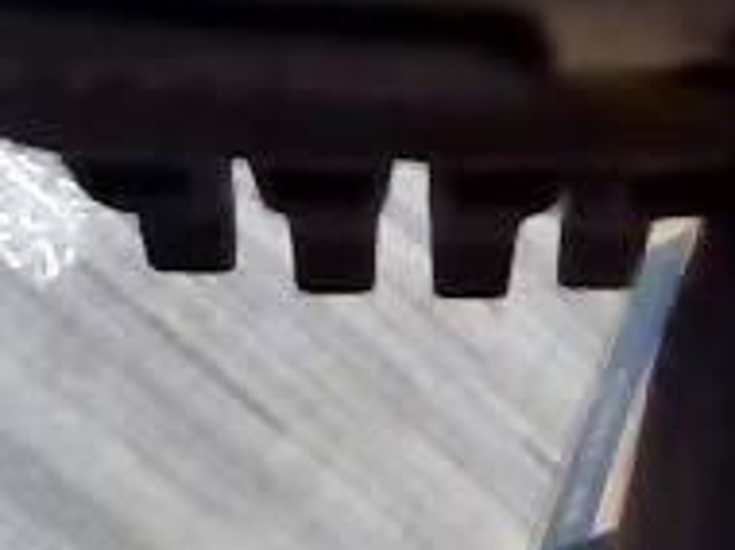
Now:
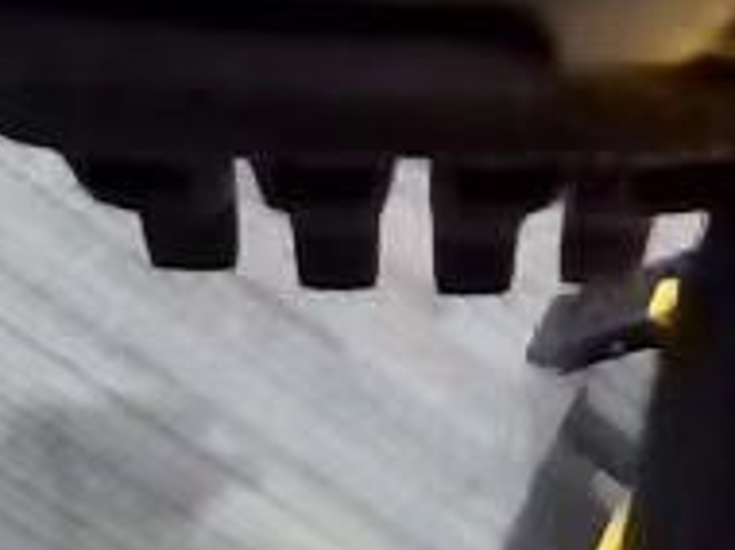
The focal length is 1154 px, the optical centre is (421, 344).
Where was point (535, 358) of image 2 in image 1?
out of view
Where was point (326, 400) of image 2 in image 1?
out of view
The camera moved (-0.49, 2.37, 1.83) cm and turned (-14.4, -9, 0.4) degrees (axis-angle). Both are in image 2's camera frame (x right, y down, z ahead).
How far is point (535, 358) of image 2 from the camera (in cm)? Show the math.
In image 1: out of view, so can't triangulate
Estimated depth ≈ 77.7 cm
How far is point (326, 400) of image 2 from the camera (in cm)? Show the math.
In image 1: out of view, so can't triangulate
Estimated depth ≈ 69.5 cm
